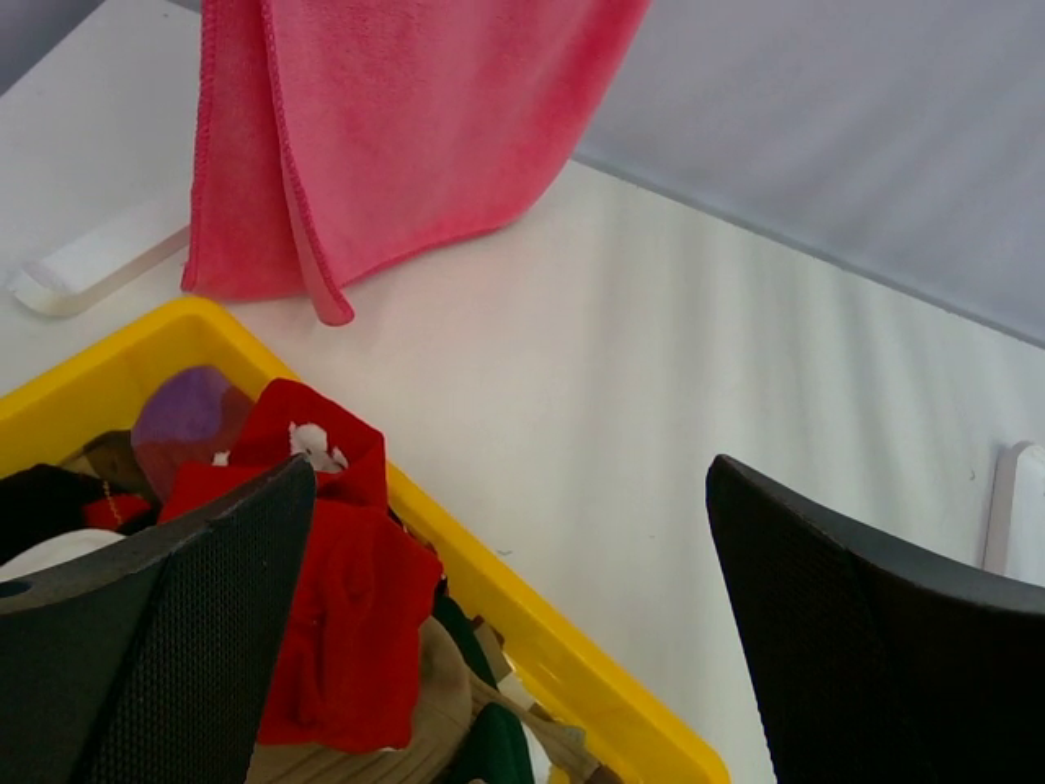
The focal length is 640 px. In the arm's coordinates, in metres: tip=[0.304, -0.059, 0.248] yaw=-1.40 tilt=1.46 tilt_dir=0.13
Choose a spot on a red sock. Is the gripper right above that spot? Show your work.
Red sock: at (335, 621)
Going straight down, the gripper lands at: (416, 605)
Offset right in the picture ≈ -0.030 m
Offset up in the picture ≈ -0.016 m
Picture right, in the arm's axes = (cos(yaw), sin(yaw)) = (cos(-1.40), sin(-1.40)) = (0.170, -0.985)
Picture up, in the arm's axes = (-sin(yaw), cos(yaw)) = (0.985, 0.170)
Move = offset right · picture right + offset up · picture up = -0.030 · (0.170, -0.985) + (-0.016) · (0.985, 0.170) = (-0.021, 0.027) m
Target = tip + move = (0.304, -0.059) + (-0.021, 0.027) = (0.283, -0.032) m
Distance to move = √((-0.021)² + 0.027²) = 0.034 m
Lined up (within 0.02 m)? 0.034 ≥ 0.02, so no
